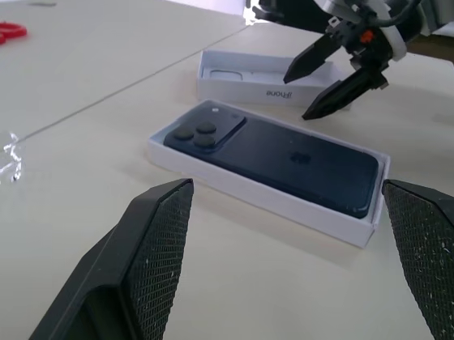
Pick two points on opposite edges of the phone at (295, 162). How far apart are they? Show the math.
Physical span ≈ 15.4 cm
Edges: (181, 123), (374, 190)
Span in the image = √((374 − 181)² + (190 − 123)²) = 204 px
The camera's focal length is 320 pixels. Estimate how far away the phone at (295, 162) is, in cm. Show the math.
Distance = focal length × physical span / span in the image = 320 × 15.4 / 204 = 24.2 cm
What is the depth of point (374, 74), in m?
0.307
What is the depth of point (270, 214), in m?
0.225
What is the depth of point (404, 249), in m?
0.091
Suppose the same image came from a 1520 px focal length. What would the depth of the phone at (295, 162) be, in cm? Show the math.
Distance = focal length × physical span / span in the image = 1520 × 15.4 / 204 = 114.7 cm
